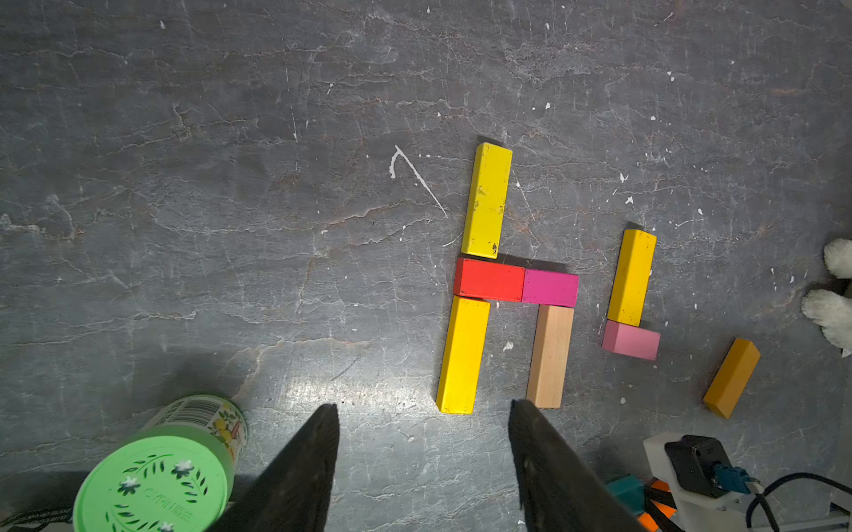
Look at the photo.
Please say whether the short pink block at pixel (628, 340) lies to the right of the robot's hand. Yep.
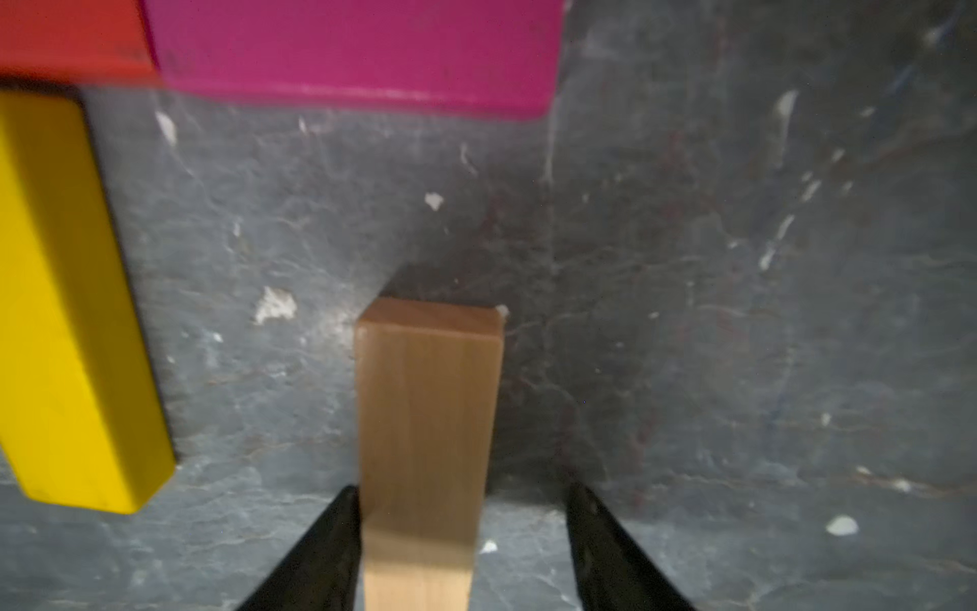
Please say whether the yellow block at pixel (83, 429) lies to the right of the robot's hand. Nope.
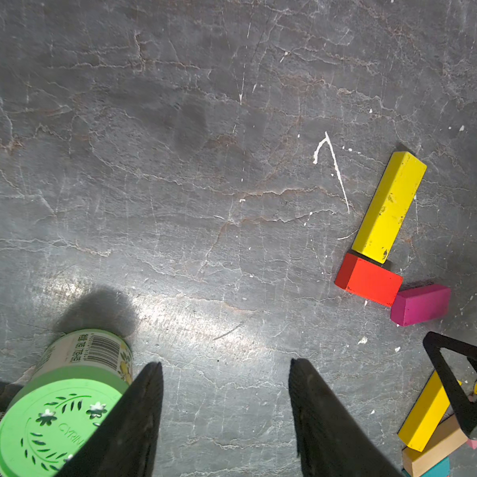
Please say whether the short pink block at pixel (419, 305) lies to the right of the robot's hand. Yep.
